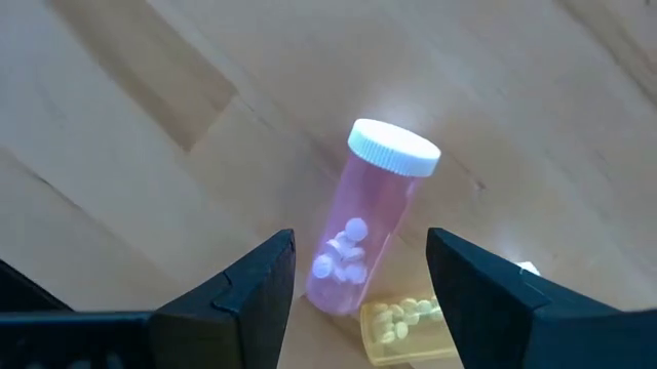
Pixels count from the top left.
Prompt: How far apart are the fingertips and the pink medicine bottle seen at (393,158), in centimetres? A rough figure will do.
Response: about 3 centimetres

